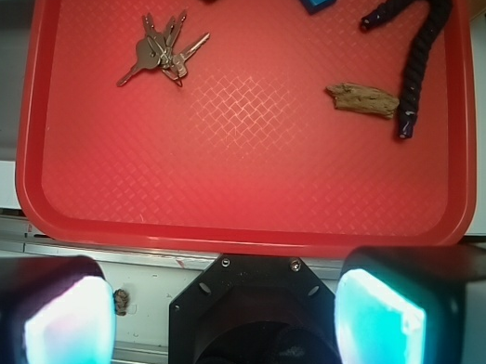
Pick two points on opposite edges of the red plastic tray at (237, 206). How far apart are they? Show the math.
Physical size ≈ 41.7 cm
Opposite edges: (23, 98), (473, 98)
Apparent size = 473 - 23 = 450 px
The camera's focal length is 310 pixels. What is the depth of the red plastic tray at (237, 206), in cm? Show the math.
Depth = focal length · physical size / apparent size = 310 · 41.7 / 450 = 28.7 cm
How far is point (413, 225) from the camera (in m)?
0.27
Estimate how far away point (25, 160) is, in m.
0.27
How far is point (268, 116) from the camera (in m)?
0.28
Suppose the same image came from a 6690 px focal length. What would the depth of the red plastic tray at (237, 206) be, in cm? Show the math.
Depth = focal length · physical size / apparent size = 6690 · 41.7 / 450 = 619.9 cm
